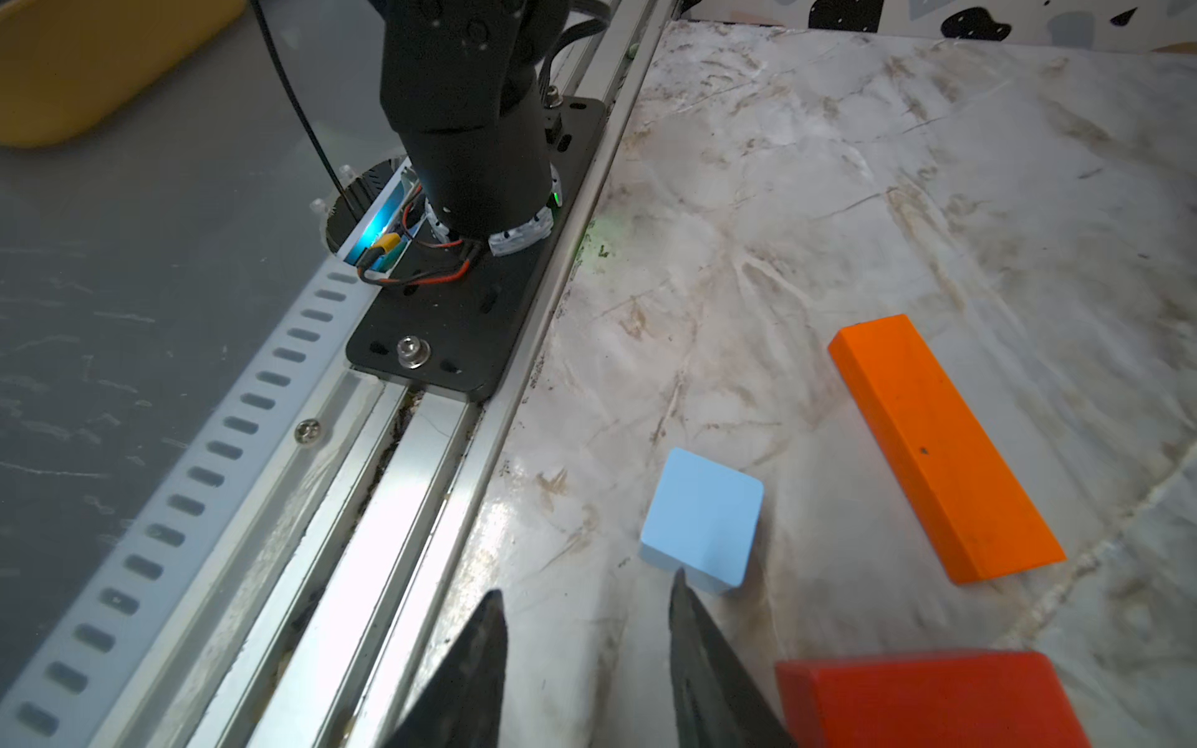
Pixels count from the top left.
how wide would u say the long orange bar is 3.3 centimeters
